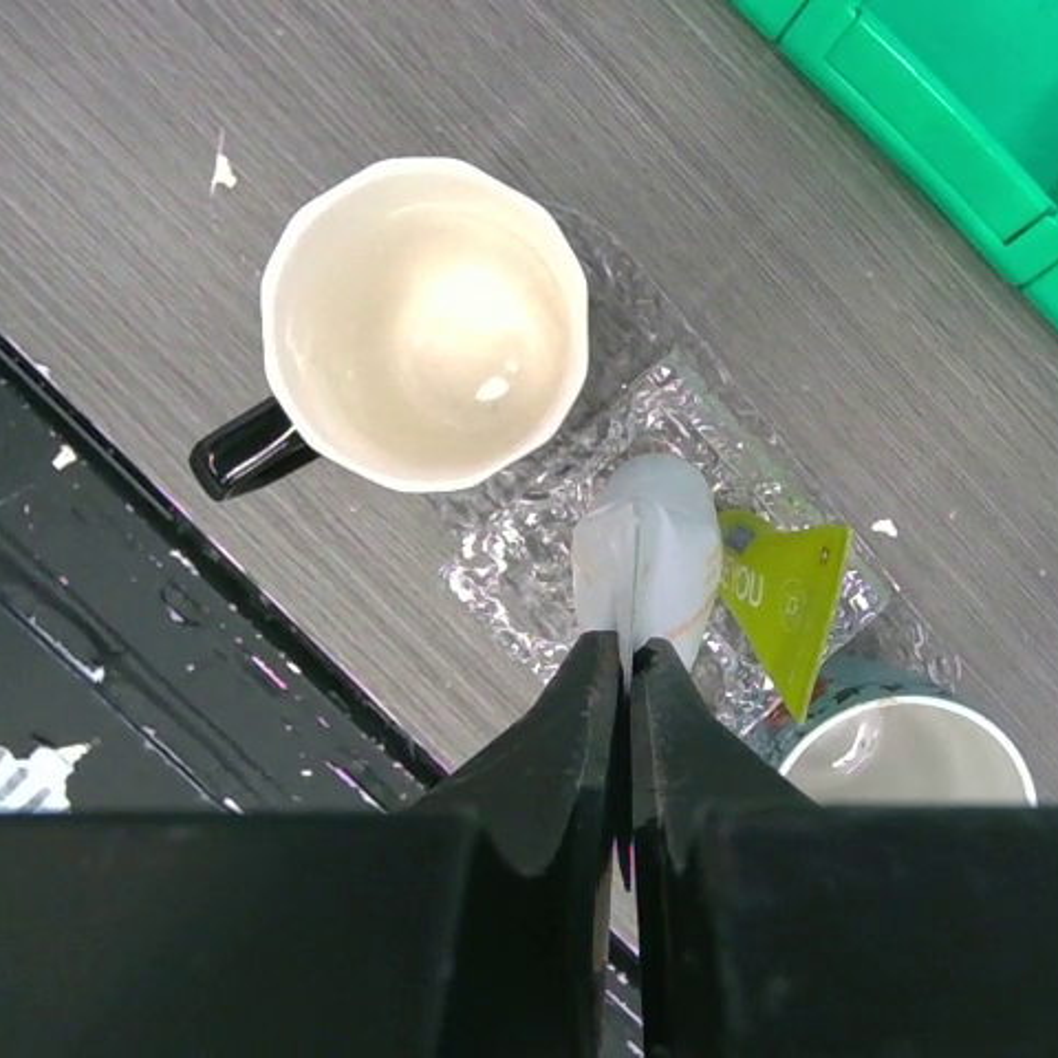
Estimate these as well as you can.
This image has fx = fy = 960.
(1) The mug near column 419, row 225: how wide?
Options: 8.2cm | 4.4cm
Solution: 8.2cm
